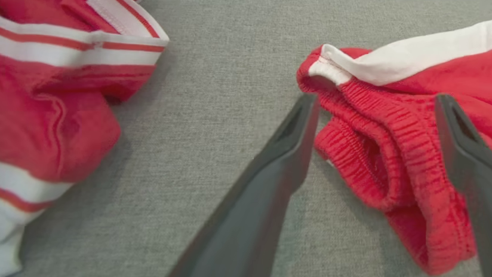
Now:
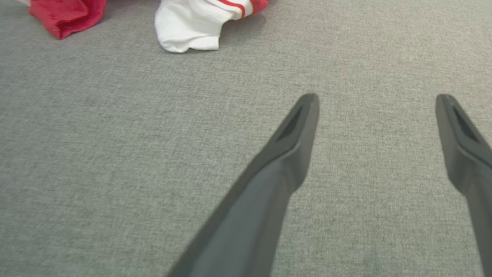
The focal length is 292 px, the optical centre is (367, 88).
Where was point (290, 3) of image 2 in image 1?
[183, 92]
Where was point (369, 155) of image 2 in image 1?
out of view
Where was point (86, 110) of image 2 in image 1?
out of view
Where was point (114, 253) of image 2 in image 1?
out of view
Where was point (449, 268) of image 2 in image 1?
out of view
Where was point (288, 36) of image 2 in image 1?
[166, 190]
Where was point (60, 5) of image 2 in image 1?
out of view
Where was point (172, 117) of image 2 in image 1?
out of view
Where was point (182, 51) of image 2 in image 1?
out of view
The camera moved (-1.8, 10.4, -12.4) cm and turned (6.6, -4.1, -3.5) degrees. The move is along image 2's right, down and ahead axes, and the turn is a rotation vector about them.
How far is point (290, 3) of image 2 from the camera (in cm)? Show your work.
In image 1: (183, 92)
Lens distortion: small
Without the rotation = (183, 92) rotated by (-6.6, 4.1, 3.5) degrees = (209, 115)
Parallax in y = 115 - 3 = 112 px
Pixels from centre = 115 - 88 = 27 px
Depth = (focal length * move down - pixels from centre * move ahead) / parallax = (292 * 10.4 - 27 * (-12.4)) / 112 = (3036.8 - (-334.8)) / 112 = 3371.6 / 112 = 30.1 cm
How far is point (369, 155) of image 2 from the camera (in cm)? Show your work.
In image 1: out of view, so can't triangulate
Depth ≈ 19.0 cm
